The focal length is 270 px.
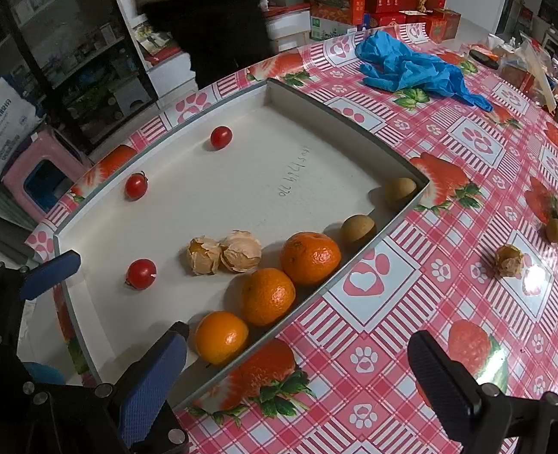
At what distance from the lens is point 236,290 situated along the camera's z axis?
18.8 cm

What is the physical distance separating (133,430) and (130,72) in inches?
60.03

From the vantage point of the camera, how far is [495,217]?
0.650ft

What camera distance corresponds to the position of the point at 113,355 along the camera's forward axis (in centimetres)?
17.0

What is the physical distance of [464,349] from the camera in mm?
147

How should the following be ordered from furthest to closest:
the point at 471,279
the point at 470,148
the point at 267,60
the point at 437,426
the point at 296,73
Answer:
the point at 296,73 > the point at 267,60 > the point at 470,148 > the point at 471,279 > the point at 437,426

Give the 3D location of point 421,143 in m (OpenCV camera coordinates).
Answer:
(0.152, -0.096, 0.249)

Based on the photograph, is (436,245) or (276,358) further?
(436,245)

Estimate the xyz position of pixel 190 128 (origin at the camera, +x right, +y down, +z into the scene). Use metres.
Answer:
(-0.093, -0.104, 0.253)

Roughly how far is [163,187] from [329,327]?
0.20 meters

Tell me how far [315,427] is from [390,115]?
320 millimetres

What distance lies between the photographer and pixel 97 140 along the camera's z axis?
1136mm

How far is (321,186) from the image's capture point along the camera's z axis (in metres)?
0.23

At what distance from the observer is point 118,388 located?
62mm

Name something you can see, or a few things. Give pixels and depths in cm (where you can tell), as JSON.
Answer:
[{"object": "white tray", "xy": [316, 106], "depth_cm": 24.2}, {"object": "blue bag", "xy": [415, 70], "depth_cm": 28.2}, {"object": "longan", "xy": [554, 230]}]

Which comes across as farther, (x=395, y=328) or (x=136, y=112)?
(x=136, y=112)

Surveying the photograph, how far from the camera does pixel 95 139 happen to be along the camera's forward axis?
112.5 centimetres

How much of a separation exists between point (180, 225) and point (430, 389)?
0.704ft
